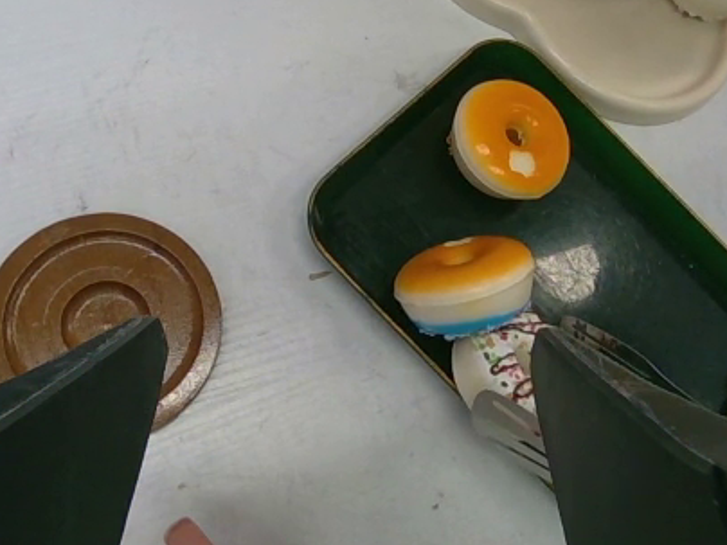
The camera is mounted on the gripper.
Find the distance between the point at (632, 17) and the camera. Measure in centimeters. Roughly is fine. Reply in plain English.
45cm or so.
Camera-to-point at (184, 204) range, in centimeters? Roughly is fine. Reply in plain English.
Depth: 36cm.
how much further back is the point at (193, 396) compared to the point at (565, 473)
Measure in centimeters. Roughly is fine. Reply in plain English.
The point at (193, 396) is 21cm farther back.
